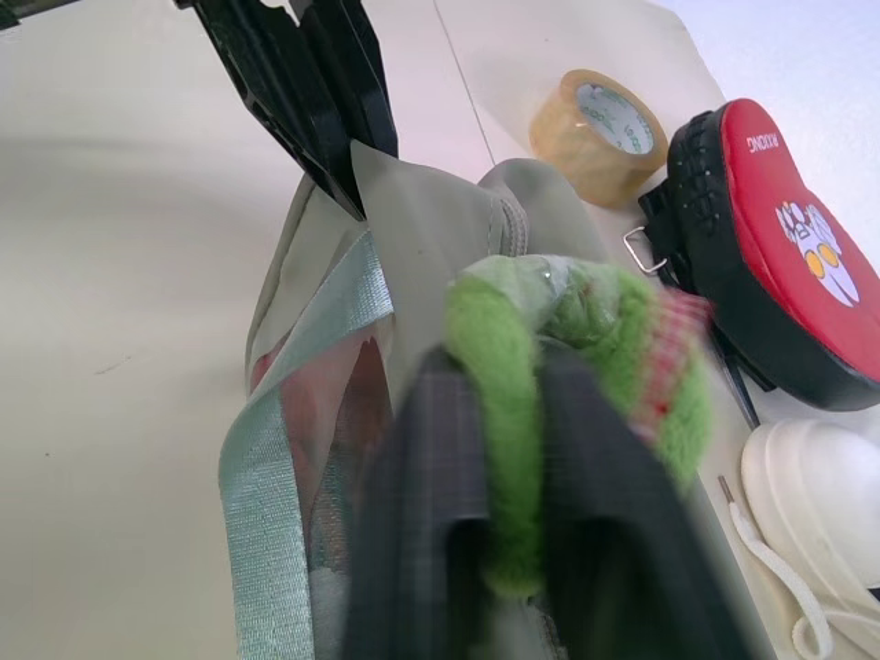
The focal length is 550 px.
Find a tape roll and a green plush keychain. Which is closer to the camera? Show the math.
Tape roll: pixel (594, 131), depth: about 39.8 cm
Green plush keychain: pixel (634, 330), depth: about 9.8 cm
Compare the depths: 9.8 < 39.8
Closer to the camera: green plush keychain
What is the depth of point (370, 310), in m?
0.132
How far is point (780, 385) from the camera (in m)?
0.367
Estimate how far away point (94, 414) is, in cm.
21.3
